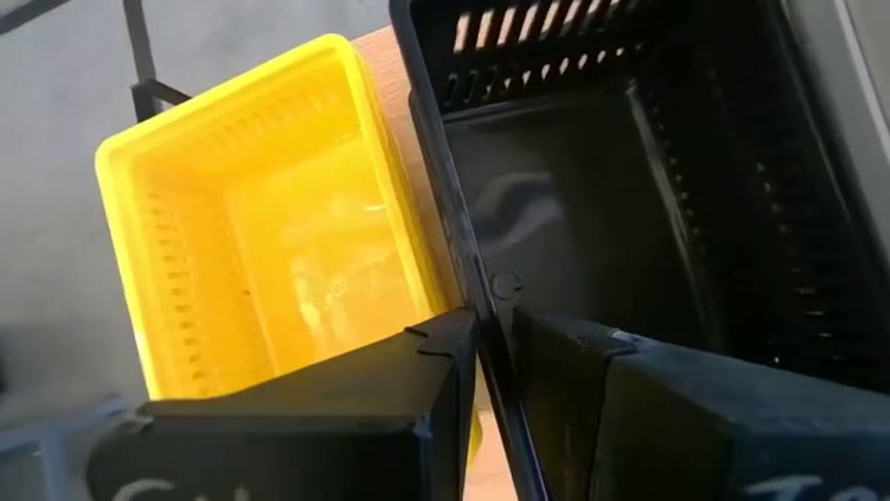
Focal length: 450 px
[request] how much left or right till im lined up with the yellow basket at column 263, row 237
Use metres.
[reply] left 0.105
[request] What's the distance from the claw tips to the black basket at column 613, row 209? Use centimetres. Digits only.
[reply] 11.3
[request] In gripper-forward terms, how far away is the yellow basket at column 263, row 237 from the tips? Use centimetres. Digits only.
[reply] 12.2
